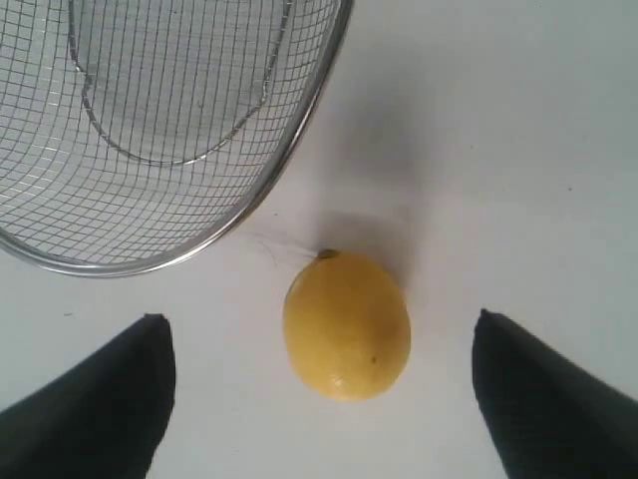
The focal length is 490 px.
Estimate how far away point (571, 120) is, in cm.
22.3
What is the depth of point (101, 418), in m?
0.084
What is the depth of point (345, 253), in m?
0.227
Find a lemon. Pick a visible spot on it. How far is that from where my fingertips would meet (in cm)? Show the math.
Where the fingertips would meet: at (324, 348), depth: about 12.0 cm
Lemon: at (346, 321), depth: about 20.6 cm
Forward = object depth - fingertip depth = 20.6 - 12.0 = 8.6 cm
Right of the fingertips: about 1.0 cm
Down from the fingertips: about 1.2 cm
Straight-line distance = sqrt(forward^2 + right^2 + down^2) = sqrt(8.6^2 + 1.0^2 + 1.2^2) = 8.7 cm
